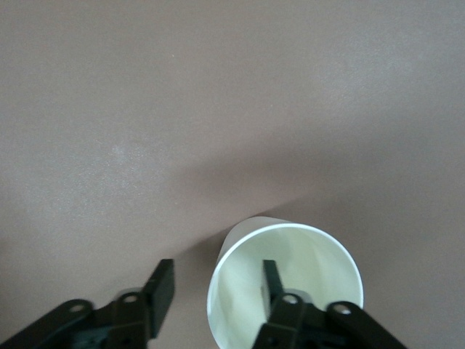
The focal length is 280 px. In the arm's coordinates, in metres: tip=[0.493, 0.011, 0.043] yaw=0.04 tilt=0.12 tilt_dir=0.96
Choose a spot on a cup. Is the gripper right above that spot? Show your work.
Cup: at (315, 265)
Spot straight below the gripper: (217, 284)
Error right in the image ~ 0.064 m
Error up in the image ~ 0.004 m
Image right, in the arm's axes = (cos(yaw), sin(yaw)) = (cos(0.04), sin(0.04)) = (0.999, 0.040)
Image up, in the arm's axes = (-sin(yaw), cos(yaw)) = (-0.040, 0.999)
Move = error right * image right + error up * image up = 0.064 * (0.999, 0.040) + 0.004 * (-0.040, 0.999) = (0.064, 0.007) m
New position = tip + move = (0.493, 0.011) + (0.064, 0.007) = (0.557, 0.018) m
Distance to move = sqrt(0.064**2 + 0.007**2) = 0.064 m
Lined up (within 0.02 m)? 0.064 >= 0.02, so no
